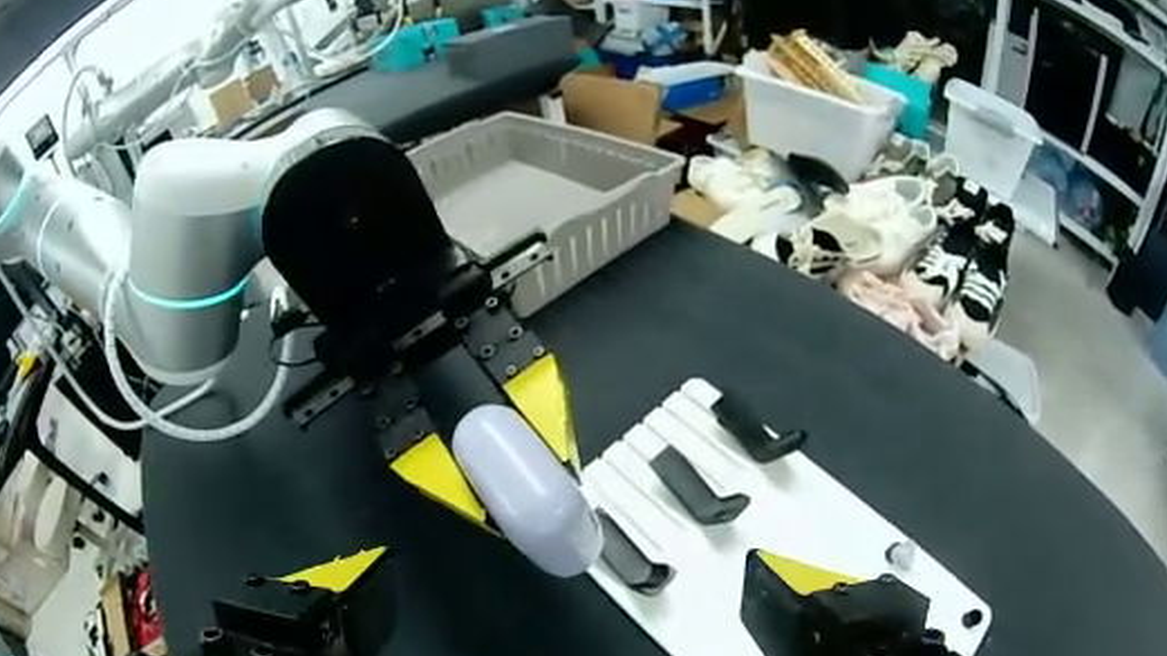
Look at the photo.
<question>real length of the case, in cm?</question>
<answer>It's about 5.4 cm long.</answer>
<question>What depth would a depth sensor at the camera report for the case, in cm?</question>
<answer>Its depth is about 11.6 cm.</answer>
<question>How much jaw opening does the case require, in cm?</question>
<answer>It's about 2.4 cm across.</answer>
